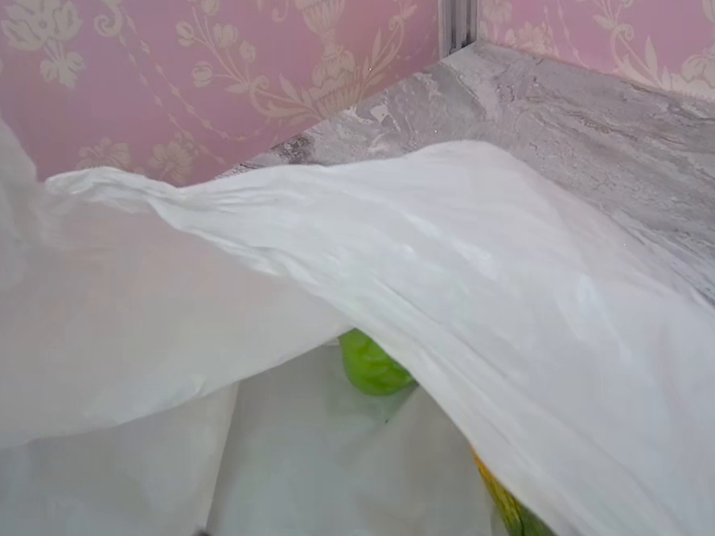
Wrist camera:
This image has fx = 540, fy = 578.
[request] Range to the point at (x=418, y=80)? (Unit: cm) Leave out the unit.
[reply] 61.4
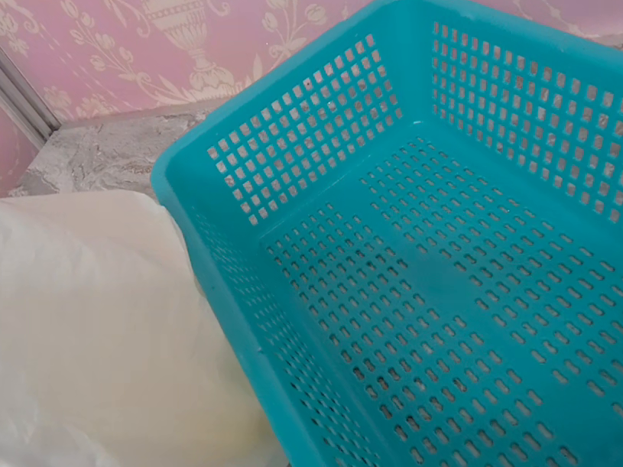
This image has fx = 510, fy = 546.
[request] Range to the point at (x=621, y=39)? (Unit: cm) Leave out the unit.
[reply] 46.1
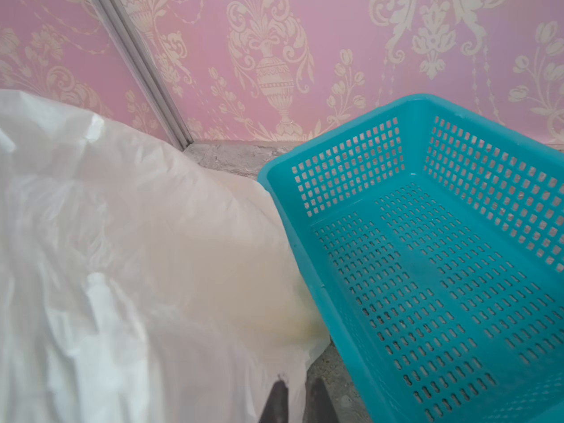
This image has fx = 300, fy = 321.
[request] Range to the point at (x=359, y=399)? (Unit: cm) Leave out the unit.
[reply] 27.6
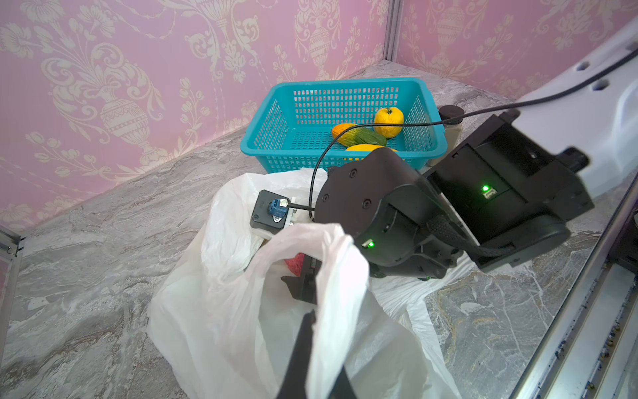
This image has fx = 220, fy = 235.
[request] Range to the point at (x=276, y=227)? (Unit: cm) Leave out the unit.
[reply] 20.9
